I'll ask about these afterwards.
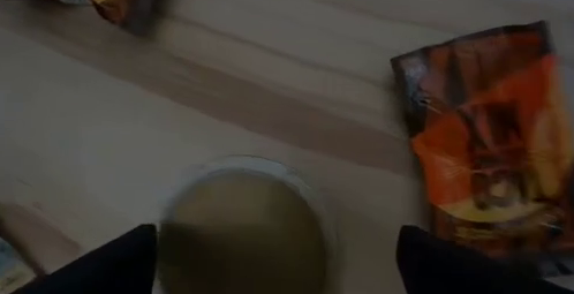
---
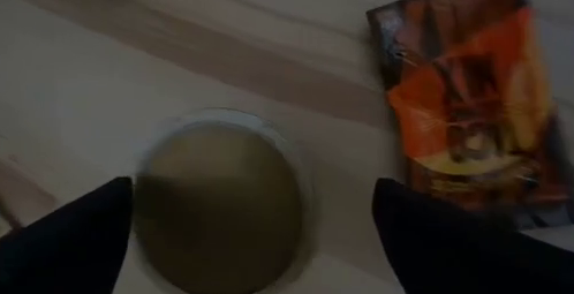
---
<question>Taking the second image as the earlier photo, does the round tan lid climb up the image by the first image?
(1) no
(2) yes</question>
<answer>1</answer>
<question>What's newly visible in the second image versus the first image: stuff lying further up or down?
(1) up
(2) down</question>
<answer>2</answer>
